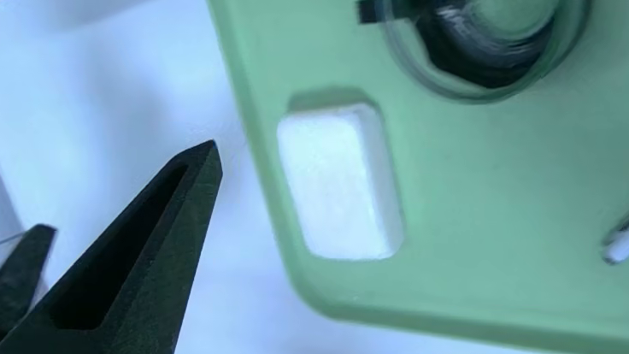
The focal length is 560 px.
Depth of pixel 104,186 from the viewer? 525 millimeters.
Depth of pixel 368,160 from the viewer? 288 millimeters.
Depth of pixel 266,269 from the viewer? 414 millimeters.
Depth of pixel 479,131 from the viewer? 267 millimeters.
